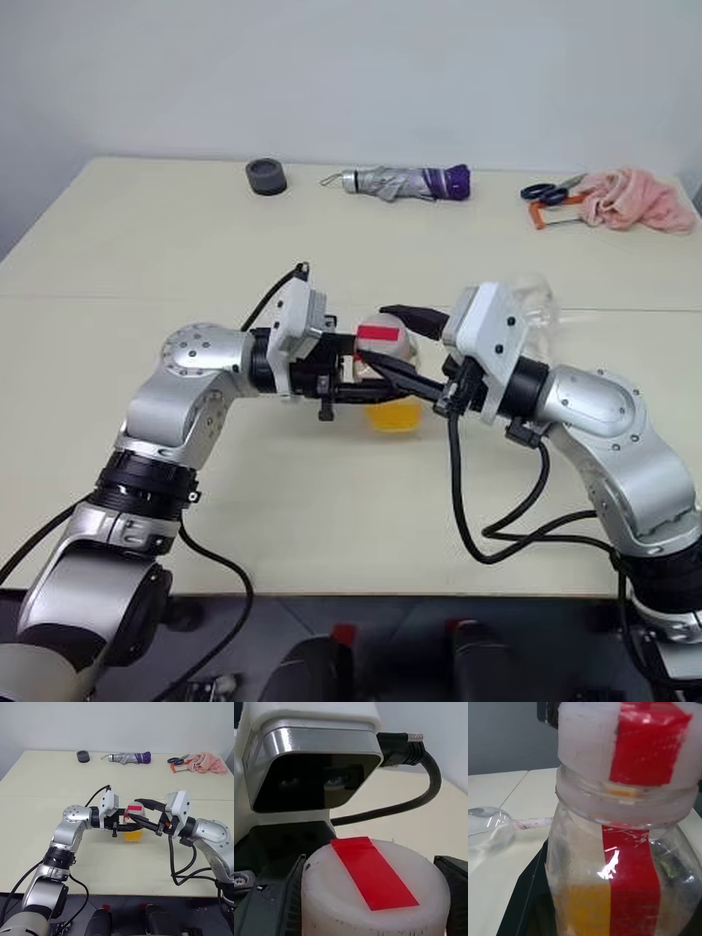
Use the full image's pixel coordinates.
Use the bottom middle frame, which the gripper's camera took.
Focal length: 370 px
Operator: In terms of depth, which comes first from the camera: the spot at pixel x=307, y=745 or the white cap at x=361, y=934?
Robot: white cap at x=361, y=934
Operator: Depth reading at the spot at pixel x=397, y=878? (in millimetres)
Robot: 95
Operator: In this picture, how far from the camera is the spot at pixel x=282, y=718? (in millimetres)
Robot: 118
Operator: From where the camera stands, is the spot at pixel x=388, y=916 or the spot at pixel x=324, y=813 closer?
Robot: spot at pixel x=388, y=916
Operator: Next, the distance between the spot at pixel x=388, y=916 and the white cap at x=361, y=934. (in millimetres)
Robot: 7
Operator: Range to the spot at pixel x=451, y=931? (in millimetres)
Robot: 93
